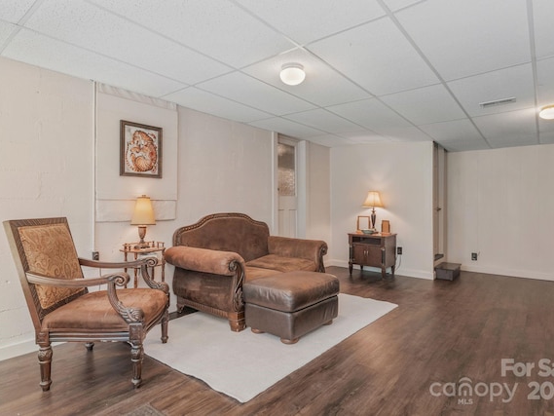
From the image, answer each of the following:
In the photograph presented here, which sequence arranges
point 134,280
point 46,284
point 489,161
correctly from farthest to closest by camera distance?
point 489,161, point 134,280, point 46,284

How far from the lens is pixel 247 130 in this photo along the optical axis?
14.8ft

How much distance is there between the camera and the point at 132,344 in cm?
211

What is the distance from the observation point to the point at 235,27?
2.01 meters

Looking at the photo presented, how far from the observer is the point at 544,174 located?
5.09 m

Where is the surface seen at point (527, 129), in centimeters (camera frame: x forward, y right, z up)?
(418, 330, 104)

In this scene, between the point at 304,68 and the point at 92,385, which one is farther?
the point at 304,68

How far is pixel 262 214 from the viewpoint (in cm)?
470

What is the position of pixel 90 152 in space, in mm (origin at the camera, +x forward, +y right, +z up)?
(3039, -1687, 503)

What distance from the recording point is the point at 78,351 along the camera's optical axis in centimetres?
266

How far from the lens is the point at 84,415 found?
1847mm

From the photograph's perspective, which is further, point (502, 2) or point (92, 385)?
point (92, 385)

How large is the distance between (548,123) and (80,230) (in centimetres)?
527

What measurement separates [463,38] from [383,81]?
0.80 meters

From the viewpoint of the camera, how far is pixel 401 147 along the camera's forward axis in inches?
214

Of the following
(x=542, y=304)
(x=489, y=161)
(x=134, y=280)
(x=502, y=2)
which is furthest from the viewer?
(x=489, y=161)

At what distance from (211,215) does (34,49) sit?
87.2 inches

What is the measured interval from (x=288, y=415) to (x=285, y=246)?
8.28 ft

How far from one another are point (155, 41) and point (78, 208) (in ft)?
5.38

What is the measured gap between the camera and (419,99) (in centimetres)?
322

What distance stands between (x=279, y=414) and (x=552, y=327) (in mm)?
2865

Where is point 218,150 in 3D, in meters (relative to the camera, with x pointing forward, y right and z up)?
(4.14, -0.73, 0.72)

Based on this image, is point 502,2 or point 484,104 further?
point 484,104
